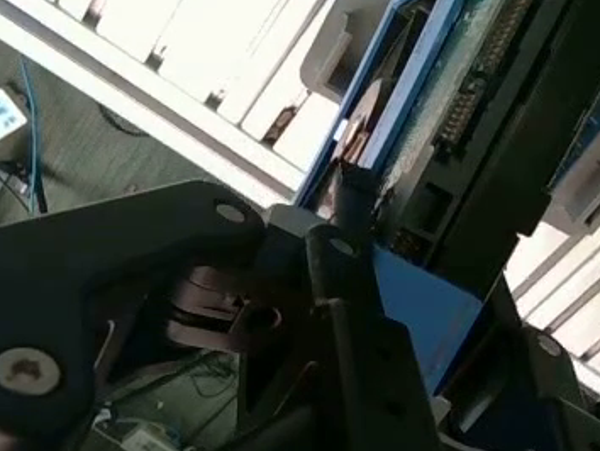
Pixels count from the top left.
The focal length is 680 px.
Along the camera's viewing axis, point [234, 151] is 43.0 centimetres out.
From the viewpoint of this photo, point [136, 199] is 10.5 centimetres away.
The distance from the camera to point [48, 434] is 6.5 centimetres.
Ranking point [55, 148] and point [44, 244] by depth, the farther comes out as point [55, 148].
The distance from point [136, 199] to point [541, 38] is 7.9 centimetres.
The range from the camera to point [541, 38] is 12.5 centimetres.
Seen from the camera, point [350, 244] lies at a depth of 11.9 centimetres.
